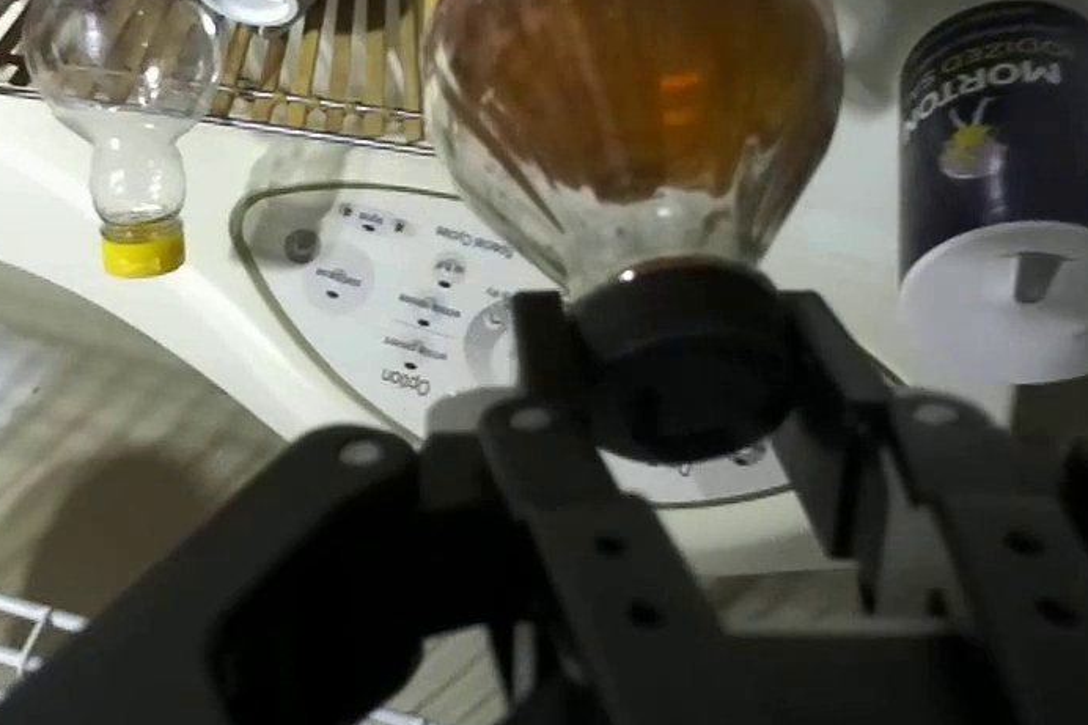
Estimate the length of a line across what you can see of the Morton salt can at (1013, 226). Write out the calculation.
True span ≈ 14.9 cm
Edges: (968, 10), (1046, 381)
Span in pixels = √((1046 - 968)² + (381 - 10)²) = 379 px
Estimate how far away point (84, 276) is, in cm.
64.4
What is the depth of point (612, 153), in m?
0.173
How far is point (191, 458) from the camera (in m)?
0.824
